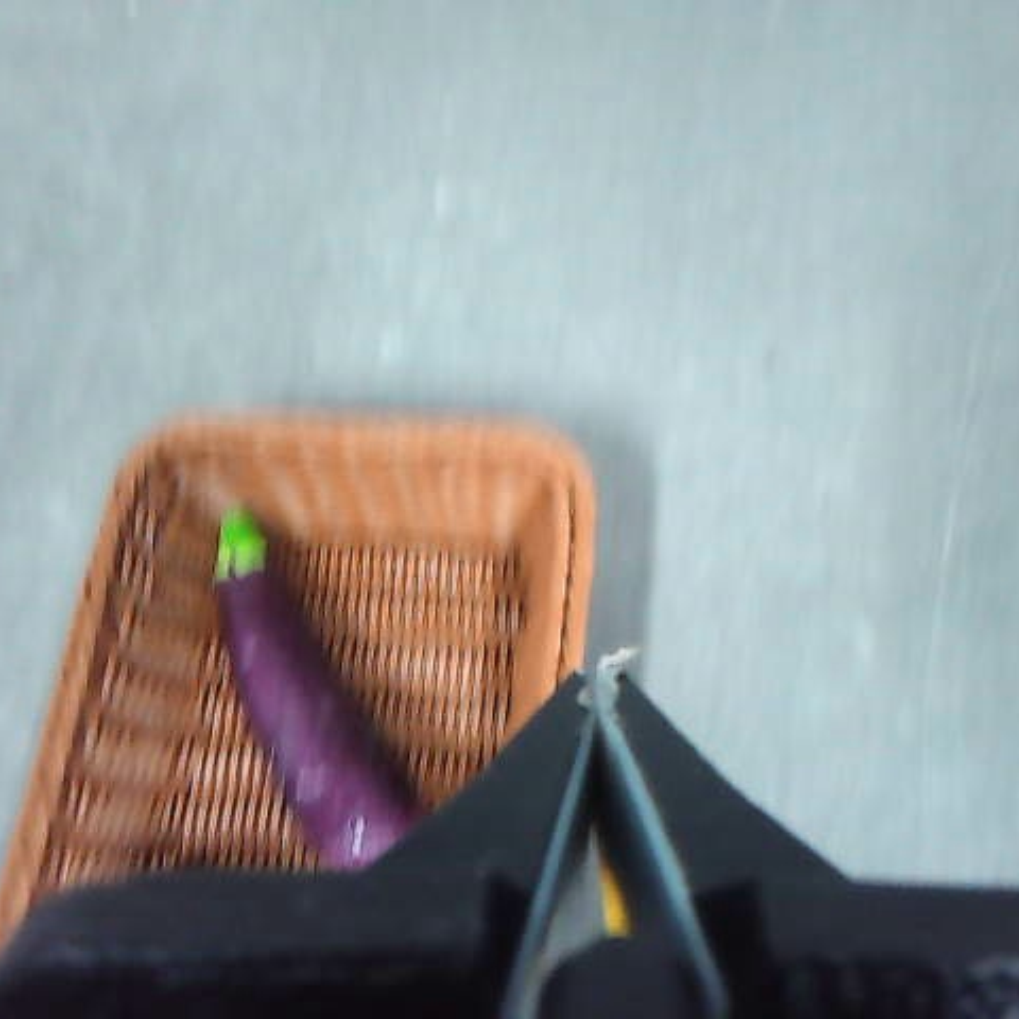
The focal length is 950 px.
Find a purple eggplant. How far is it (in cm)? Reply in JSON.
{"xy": [349, 797], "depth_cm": 34.0}
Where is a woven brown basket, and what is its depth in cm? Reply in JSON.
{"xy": [429, 542], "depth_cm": 41.9}
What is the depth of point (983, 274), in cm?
46.2
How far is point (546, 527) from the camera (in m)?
0.377
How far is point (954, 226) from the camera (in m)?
0.472
